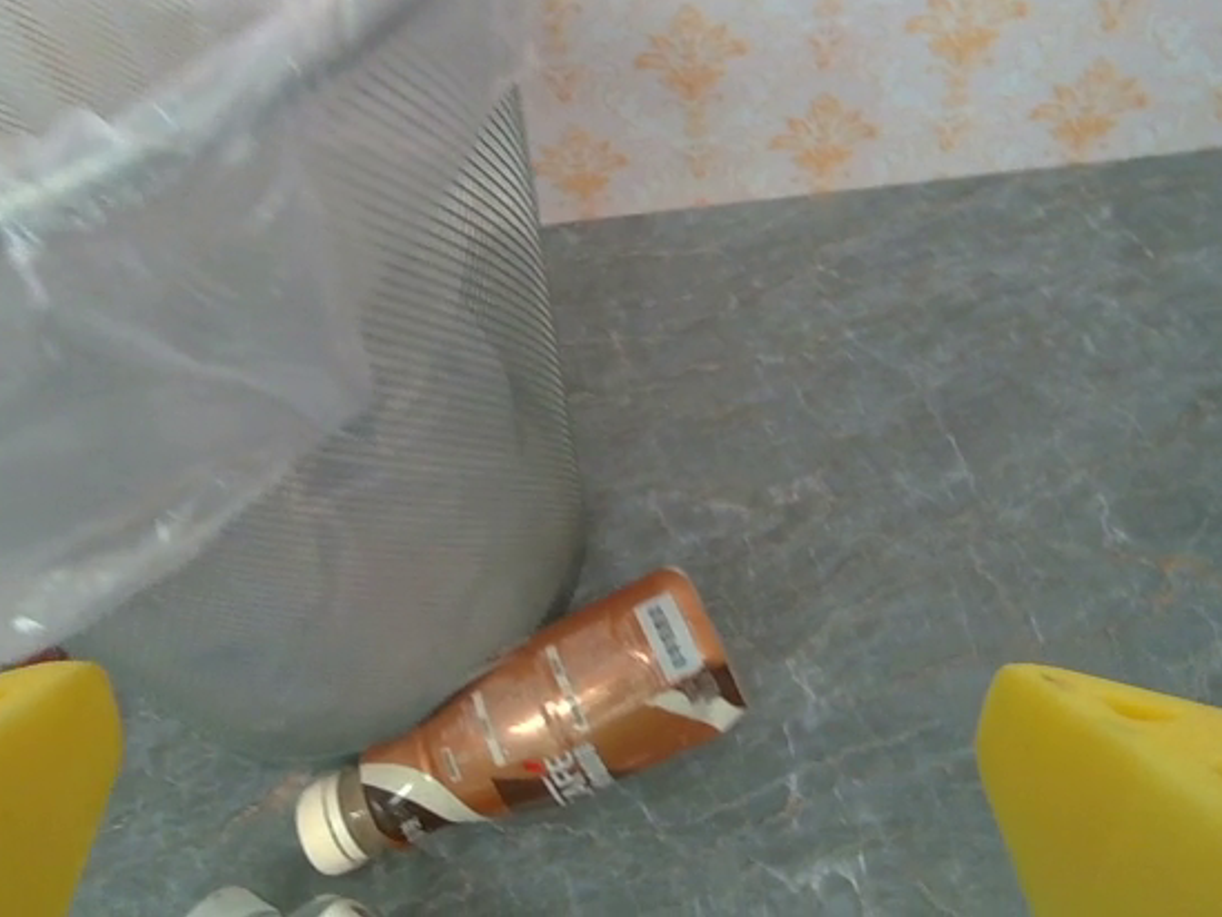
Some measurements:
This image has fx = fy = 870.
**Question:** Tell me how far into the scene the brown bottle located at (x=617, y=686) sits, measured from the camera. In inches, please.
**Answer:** Its depth is about 11.4 in.

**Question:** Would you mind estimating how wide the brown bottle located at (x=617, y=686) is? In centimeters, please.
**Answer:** Looks like 4.6 cm.

